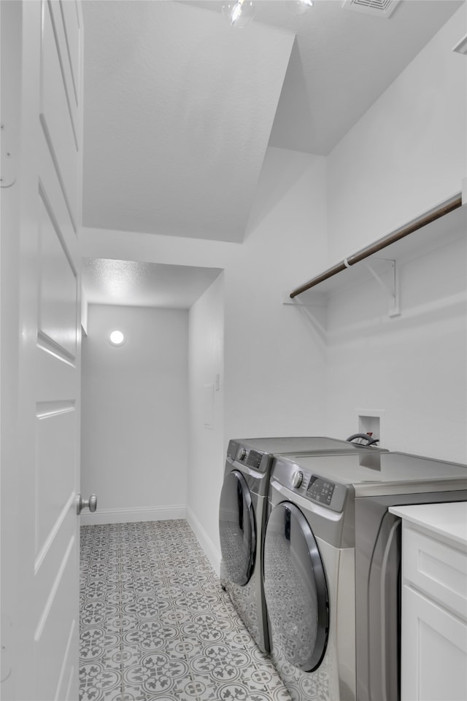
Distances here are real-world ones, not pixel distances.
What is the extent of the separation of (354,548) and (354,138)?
2354 millimetres

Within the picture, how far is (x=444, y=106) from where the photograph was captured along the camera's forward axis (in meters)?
1.98

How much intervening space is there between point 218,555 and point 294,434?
2.97 feet

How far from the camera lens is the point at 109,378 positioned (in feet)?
12.9

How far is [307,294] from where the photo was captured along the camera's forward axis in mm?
2896

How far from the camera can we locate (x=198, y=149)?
2.38m

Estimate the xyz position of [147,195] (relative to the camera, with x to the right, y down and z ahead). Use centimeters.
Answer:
(-48, -87, 254)

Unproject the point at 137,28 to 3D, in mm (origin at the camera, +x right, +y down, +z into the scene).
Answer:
(-412, -1385, 1948)

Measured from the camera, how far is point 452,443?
1877 millimetres

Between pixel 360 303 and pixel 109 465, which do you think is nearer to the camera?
pixel 360 303

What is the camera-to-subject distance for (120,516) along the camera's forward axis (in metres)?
3.85

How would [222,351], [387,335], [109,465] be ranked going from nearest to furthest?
[387,335], [222,351], [109,465]

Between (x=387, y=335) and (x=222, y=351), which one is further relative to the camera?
(x=222, y=351)

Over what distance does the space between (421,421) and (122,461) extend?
2679 millimetres

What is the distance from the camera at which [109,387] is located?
3.92 meters

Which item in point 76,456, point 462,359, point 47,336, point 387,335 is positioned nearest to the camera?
point 47,336

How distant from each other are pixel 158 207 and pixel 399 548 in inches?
82.8

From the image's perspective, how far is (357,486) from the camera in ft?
4.54

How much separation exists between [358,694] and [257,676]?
68 centimetres

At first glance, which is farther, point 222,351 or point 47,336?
point 222,351

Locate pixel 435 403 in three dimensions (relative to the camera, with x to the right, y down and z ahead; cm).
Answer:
(88, 23, 198)

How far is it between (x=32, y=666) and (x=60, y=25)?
3.63 ft

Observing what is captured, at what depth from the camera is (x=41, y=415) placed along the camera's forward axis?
0.74 meters
